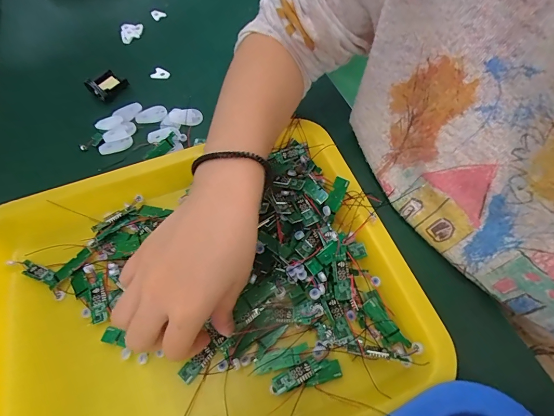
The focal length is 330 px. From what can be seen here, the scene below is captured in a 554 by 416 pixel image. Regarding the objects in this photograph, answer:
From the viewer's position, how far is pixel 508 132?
20.2 centimetres

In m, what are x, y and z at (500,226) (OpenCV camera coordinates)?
(0.152, 0.013, 0.227)

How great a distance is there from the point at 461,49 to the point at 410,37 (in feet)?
0.138

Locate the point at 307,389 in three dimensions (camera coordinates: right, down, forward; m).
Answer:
(0.021, 0.128, 0.236)

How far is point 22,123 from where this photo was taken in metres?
0.504

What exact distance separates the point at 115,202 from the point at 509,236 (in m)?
0.323

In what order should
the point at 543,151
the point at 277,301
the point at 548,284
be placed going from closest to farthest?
the point at 543,151 → the point at 548,284 → the point at 277,301

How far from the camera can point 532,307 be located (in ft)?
0.761

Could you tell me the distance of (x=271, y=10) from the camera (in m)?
0.276

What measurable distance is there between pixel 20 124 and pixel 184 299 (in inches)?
19.13

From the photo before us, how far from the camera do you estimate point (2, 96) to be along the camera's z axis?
0.479 metres

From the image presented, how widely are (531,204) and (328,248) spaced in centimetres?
13.4

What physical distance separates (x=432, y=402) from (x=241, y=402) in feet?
0.408

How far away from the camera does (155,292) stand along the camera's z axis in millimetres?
201

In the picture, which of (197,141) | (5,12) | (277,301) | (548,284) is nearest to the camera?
(548,284)

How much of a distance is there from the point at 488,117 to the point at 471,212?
7.0cm

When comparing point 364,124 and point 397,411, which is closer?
point 397,411

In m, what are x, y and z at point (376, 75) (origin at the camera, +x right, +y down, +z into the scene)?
(0.079, -0.105, 0.264)

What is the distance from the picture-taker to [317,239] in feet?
0.901

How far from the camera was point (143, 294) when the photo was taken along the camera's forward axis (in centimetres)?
20.4

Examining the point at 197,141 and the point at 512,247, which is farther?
the point at 197,141

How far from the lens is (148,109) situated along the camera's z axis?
388 mm

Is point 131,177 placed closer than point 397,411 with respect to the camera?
No
